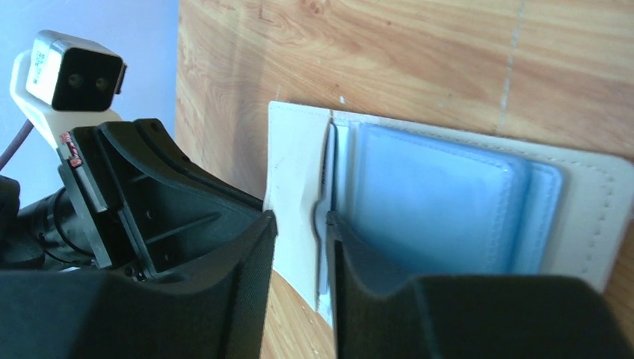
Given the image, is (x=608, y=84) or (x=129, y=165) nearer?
(x=608, y=84)

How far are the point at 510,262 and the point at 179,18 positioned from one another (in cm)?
53.2

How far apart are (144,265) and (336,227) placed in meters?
0.14

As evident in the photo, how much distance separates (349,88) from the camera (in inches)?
5.51

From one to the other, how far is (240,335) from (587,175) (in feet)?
0.28

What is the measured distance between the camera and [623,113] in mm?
64

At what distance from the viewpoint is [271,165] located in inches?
7.39

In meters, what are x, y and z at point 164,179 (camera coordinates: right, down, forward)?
(-0.089, 0.001, 0.190)

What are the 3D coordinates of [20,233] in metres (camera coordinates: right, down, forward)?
(-0.202, 0.039, 0.219)

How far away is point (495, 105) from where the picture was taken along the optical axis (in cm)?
8.6

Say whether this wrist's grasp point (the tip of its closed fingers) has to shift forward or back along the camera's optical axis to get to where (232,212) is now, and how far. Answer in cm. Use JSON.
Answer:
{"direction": "forward", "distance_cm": 4.6}

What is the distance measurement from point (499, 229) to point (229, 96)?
25.3 centimetres

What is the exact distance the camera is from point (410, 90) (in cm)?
11.1

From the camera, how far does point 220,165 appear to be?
1.054 ft

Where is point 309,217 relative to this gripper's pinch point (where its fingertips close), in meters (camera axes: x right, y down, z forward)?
(0.004, 0.000, 0.011)

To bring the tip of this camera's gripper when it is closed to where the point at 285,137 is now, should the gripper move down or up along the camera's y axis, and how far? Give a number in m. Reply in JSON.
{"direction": "up", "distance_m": 0.041}

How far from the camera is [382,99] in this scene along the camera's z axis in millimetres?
123

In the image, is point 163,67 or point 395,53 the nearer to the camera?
point 395,53

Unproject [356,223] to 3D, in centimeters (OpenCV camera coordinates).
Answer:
(1.8, 1.9, 13.3)

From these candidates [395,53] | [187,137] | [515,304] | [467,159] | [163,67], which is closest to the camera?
[515,304]

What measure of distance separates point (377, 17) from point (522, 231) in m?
0.09

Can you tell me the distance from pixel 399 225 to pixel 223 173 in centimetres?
23.6

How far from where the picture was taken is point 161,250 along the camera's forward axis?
0.20 metres

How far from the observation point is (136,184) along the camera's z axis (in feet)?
0.65

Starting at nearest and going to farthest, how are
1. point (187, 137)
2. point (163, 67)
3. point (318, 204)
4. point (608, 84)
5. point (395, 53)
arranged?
point (608, 84)
point (395, 53)
point (318, 204)
point (187, 137)
point (163, 67)

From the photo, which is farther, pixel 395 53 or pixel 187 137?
pixel 187 137

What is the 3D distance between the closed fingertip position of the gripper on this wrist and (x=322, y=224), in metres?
0.01
